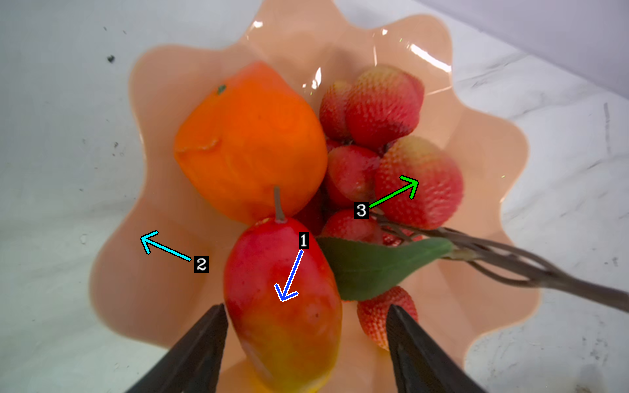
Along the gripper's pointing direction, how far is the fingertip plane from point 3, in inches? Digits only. 0.8
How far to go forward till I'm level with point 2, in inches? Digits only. 0.9
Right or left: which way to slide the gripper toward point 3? right
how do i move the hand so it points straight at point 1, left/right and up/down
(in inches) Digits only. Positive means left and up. 0.4, 0.7
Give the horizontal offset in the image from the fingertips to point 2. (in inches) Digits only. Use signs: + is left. 3.0
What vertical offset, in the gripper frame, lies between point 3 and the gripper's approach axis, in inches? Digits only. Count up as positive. 2.0
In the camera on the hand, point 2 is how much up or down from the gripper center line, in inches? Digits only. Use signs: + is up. 0.9
